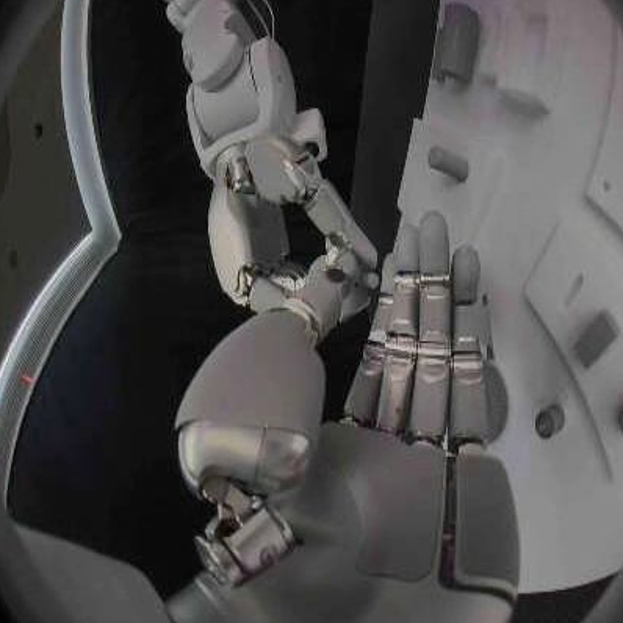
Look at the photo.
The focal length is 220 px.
**Find the distance between the surface at <155, 174> and the peg seen at <450, 162>. Give it in mm.**
About 1672mm

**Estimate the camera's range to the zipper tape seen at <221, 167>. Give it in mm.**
The camera can't see the zipper tape from here.

